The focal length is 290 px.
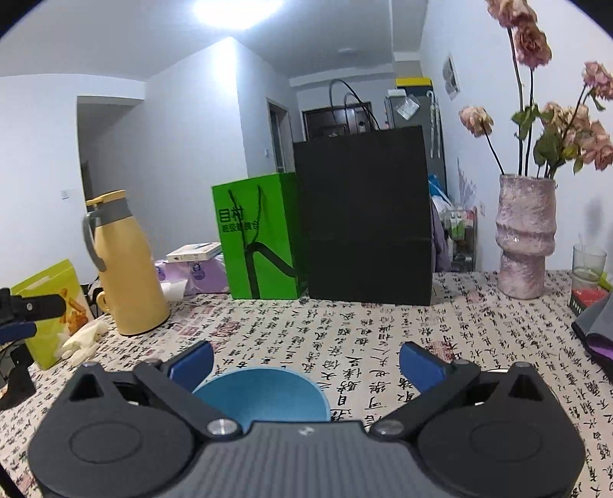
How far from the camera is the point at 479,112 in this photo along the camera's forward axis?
1.406 feet

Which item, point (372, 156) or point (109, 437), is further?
point (372, 156)

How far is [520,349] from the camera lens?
0.338 m

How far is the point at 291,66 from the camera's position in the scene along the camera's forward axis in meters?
3.566

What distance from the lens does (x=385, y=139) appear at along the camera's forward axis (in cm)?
45.0

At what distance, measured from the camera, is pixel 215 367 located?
16.96 inches

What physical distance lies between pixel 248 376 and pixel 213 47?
3585 mm

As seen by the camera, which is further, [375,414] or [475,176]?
[475,176]

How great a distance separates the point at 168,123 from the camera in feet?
9.273

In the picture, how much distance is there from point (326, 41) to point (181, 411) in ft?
13.582

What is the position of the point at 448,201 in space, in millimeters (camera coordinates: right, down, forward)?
(1178, -625, 2122)

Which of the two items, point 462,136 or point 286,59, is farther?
point 286,59

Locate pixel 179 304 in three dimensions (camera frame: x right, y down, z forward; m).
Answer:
(-0.336, 0.074, 0.697)

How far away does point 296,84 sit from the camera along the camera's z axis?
13.544 feet

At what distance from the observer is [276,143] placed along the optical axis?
148.65 inches

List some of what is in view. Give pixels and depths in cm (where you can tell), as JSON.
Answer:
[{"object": "glass", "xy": [588, 264]}, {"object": "blue bowl", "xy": [264, 395], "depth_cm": 29.9}, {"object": "calligraphy-print tablecloth", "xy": [345, 337], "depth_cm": 47.1}]

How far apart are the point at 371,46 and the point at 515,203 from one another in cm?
398.2

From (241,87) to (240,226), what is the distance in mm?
2902
